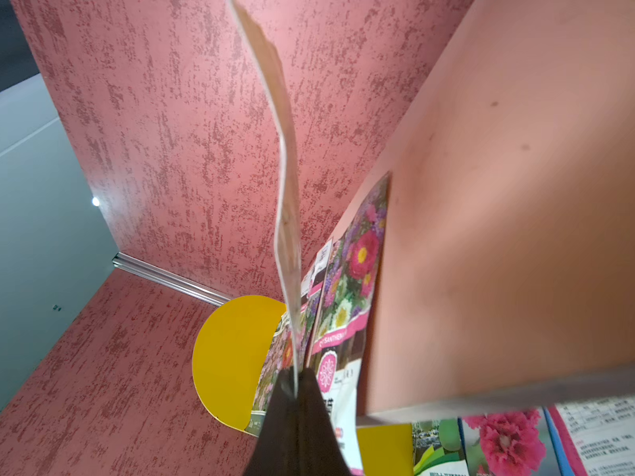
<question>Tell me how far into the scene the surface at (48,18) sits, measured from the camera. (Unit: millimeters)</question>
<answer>Roughly 335 millimeters from the viewpoint.</answer>
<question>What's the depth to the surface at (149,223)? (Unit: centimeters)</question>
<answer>64.2 centimeters from the camera.</answer>
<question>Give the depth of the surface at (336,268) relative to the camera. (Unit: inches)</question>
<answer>That's 9.7 inches.</answer>
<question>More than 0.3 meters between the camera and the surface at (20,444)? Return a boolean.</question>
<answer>True</answer>
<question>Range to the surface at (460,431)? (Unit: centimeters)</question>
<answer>It's 38.7 centimeters away.</answer>
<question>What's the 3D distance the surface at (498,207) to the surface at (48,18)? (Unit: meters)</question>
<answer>I get 0.571 meters.</answer>
